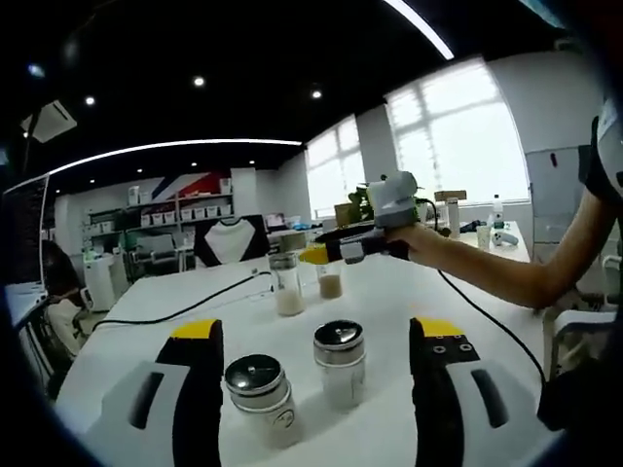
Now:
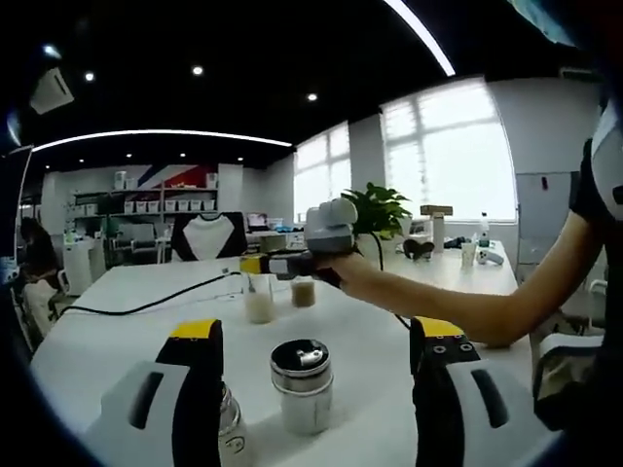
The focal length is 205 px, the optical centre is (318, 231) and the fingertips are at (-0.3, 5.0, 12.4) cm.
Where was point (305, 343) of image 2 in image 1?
[341, 323]
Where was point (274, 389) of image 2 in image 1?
[316, 366]
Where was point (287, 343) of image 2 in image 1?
[327, 324]
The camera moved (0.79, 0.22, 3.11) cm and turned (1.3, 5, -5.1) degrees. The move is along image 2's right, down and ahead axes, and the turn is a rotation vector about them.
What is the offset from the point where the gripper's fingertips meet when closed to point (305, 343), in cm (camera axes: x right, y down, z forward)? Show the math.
Same point in image 1: (341, 323)
Lens distortion: too large to triangulate
Depth ≈ 13.9 cm
Right of the camera ≈ -1.0 cm
Down from the camera ≈ 8.5 cm
Offset = (right, down, depth) - fingertips = (-1.0, 8.5, 13.9) - (-0.3, 5.0, 12.4) = (-0.7, 3.5, 1.5) cm
Between the fingers? no
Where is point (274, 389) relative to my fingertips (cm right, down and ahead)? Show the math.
Same point in image 1: (316, 366)
Lens distortion: too large to triangulate
Depth ≈ 17.4 cm
Right of the camera ≈ -4.9 cm
Down from the camera ≈ 17.6 cm
Offset = (right, down, depth) - fingertips = (-4.9, 17.6, 17.4) - (-0.3, 5.0, 12.4) = (-4.6, 12.6, 5.0) cm
Between the fingers? no
